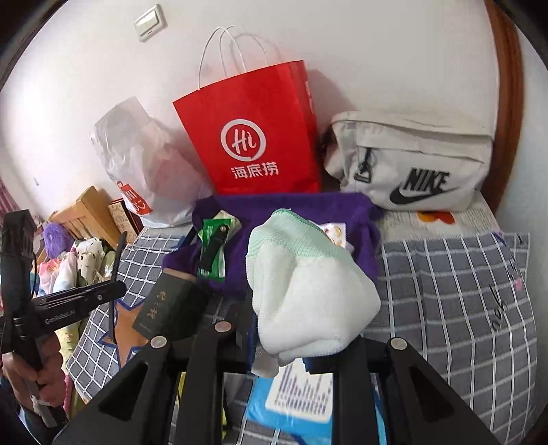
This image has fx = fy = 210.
Input: I want the depth gap: how far behind the white sock at (307, 290) is the green box at (171, 304)? Answer in meters. Return JSON.
Output: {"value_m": 0.191}
Input: For this image, is the camera closer to the towel at (362, 218) or not, when compared with the spot at (341, 196)? Return JSON.
Output: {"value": true}
Input: Report the depth value at the spot at (256, 191). Answer in meters. Return JSON.
Output: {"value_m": 0.429}
Input: Camera-to-spot at (356, 340) range? Answer in meters. Return JSON.
Output: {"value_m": 0.069}
Input: Please identify which of the spot at (313, 106) and the spot at (225, 370) is nearest the camera. Return JSON.
Output: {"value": "spot at (225, 370)"}
Input: need distance the white sock at (307, 290) to the green box at (171, 304)
Answer in meters. Return JSON.
Output: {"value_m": 0.263}
